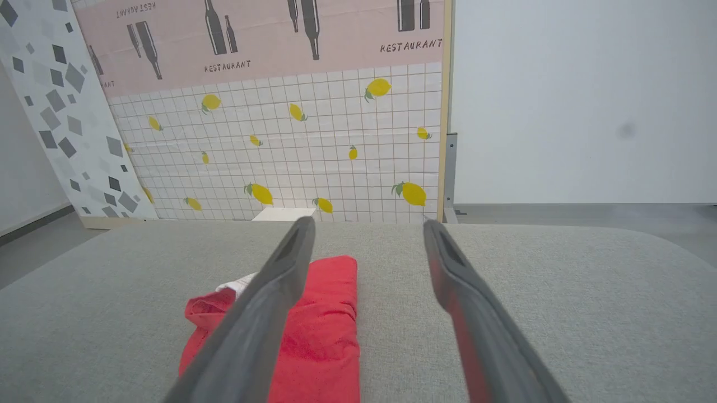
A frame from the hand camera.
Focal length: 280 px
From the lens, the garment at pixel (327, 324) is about 23.6 cm away.
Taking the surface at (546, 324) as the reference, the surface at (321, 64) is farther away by 57.4 cm.
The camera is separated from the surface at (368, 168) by 94.8 cm.
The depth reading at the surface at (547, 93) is 87.6 cm.
